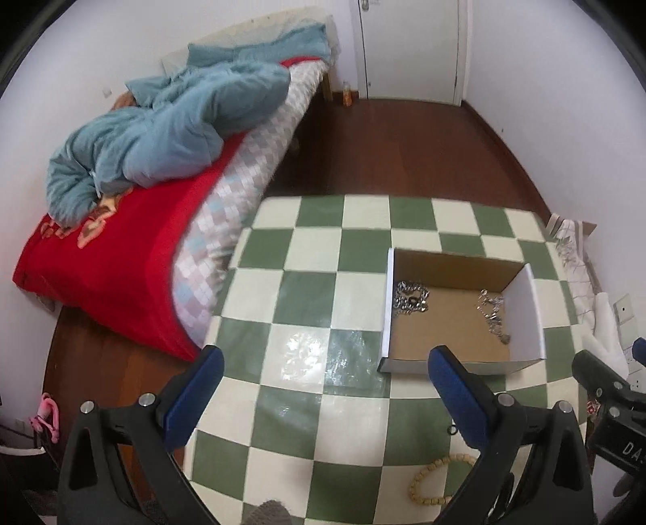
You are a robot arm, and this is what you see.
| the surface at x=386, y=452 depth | 0.210 meters |
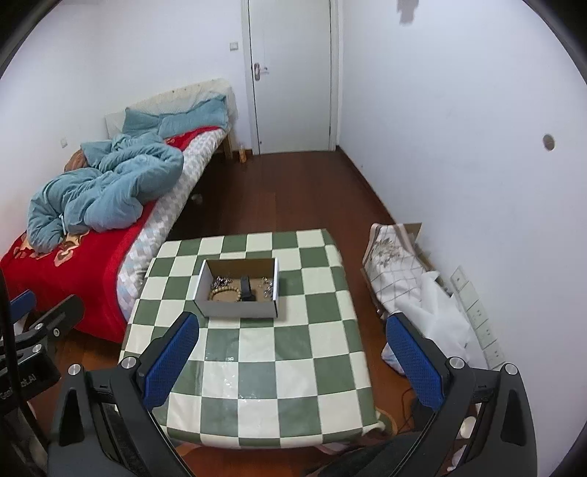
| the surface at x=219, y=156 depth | 2.363 meters |
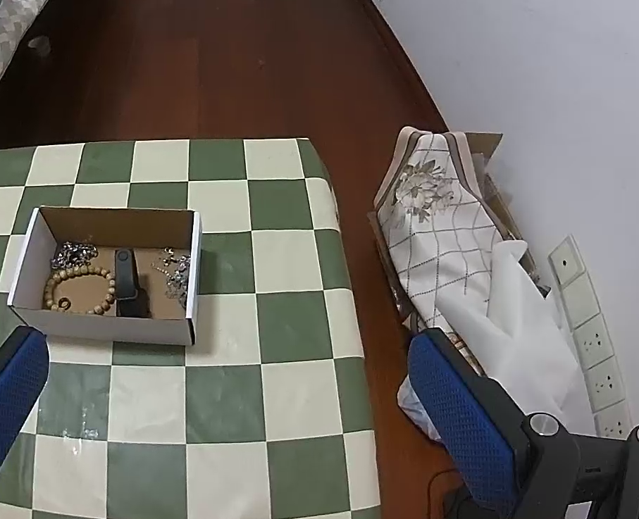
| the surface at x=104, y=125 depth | 1.137 meters |
